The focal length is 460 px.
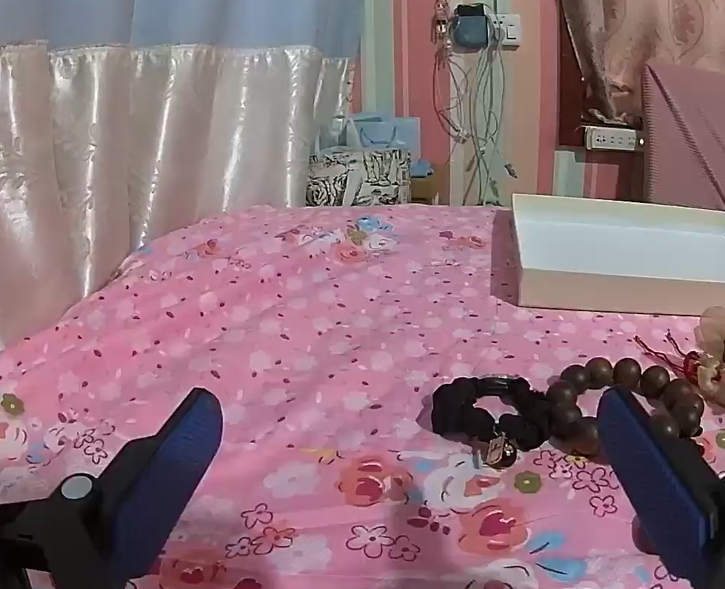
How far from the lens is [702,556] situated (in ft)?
0.166

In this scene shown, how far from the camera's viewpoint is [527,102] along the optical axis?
3.517ft

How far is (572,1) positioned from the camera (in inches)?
34.77

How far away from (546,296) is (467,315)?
66 mm

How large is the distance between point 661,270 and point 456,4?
948mm

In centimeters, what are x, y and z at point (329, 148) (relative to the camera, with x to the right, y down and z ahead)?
(-7.8, -32.6, 99.3)

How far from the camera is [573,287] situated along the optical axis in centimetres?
33.3

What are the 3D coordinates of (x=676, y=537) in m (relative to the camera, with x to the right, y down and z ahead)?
(0.055, 0.046, 0.060)

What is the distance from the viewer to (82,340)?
0.293 meters

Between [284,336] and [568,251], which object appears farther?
[568,251]

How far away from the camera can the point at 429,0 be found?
39.69 inches

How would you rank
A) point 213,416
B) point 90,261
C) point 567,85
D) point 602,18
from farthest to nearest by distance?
point 567,85
point 602,18
point 90,261
point 213,416

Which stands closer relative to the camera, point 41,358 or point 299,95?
point 41,358

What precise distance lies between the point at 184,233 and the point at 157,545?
503mm

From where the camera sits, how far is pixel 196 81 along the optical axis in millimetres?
507

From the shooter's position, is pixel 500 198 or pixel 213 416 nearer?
pixel 213 416

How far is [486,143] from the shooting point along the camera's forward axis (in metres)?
1.139

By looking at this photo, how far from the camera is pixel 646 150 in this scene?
0.954m

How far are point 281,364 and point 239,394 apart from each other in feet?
0.126

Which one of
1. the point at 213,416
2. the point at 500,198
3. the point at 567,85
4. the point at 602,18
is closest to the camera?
the point at 213,416

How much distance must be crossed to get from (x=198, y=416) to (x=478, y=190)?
1.198 metres

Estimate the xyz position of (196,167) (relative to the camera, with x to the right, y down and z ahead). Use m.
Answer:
(-0.231, -0.171, 0.586)

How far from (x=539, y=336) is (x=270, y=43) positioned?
578 millimetres
